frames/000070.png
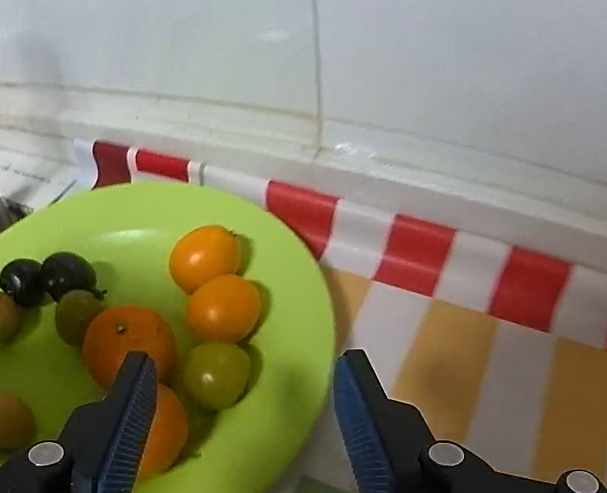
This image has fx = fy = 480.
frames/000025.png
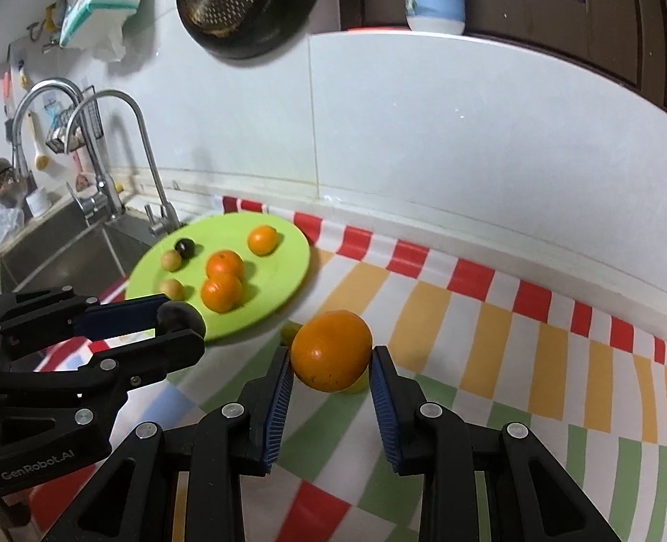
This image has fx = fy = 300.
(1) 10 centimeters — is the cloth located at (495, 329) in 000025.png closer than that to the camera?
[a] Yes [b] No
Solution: [b] No
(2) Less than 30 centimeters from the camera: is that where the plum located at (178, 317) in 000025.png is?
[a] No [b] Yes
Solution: [b] Yes
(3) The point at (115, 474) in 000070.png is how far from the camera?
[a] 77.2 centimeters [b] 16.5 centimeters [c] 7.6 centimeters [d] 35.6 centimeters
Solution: [c] 7.6 centimeters
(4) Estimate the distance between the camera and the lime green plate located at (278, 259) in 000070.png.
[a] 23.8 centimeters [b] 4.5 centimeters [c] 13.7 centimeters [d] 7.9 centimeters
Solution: [a] 23.8 centimeters
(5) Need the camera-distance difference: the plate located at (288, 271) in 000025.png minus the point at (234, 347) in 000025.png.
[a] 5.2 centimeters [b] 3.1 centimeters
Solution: [a] 5.2 centimeters
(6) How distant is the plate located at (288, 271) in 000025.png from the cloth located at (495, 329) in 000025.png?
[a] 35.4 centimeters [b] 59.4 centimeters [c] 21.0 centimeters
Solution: [c] 21.0 centimeters
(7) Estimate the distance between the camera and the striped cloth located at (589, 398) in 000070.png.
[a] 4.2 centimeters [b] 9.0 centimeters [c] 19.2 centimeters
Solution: [c] 19.2 centimeters
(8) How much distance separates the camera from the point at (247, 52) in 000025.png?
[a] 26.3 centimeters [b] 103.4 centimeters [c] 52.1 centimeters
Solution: [a] 26.3 centimeters
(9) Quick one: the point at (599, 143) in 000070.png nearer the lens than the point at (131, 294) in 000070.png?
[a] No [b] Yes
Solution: [b] Yes
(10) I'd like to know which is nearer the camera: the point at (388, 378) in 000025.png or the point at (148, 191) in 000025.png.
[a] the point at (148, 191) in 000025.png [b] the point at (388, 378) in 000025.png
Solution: [b] the point at (388, 378) in 000025.png
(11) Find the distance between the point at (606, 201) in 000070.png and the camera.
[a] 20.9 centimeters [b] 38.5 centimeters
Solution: [a] 20.9 centimeters
